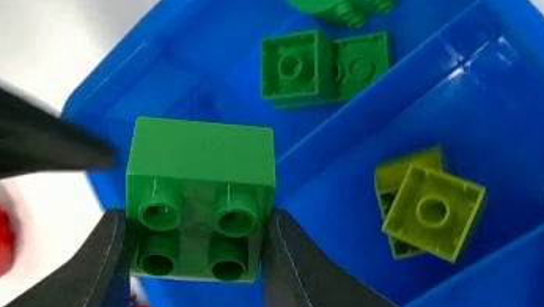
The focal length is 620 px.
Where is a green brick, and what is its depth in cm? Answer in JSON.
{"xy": [200, 196], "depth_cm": 13.1}
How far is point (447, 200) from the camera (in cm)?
25.0
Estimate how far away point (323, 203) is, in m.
0.33
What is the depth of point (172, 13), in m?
0.29
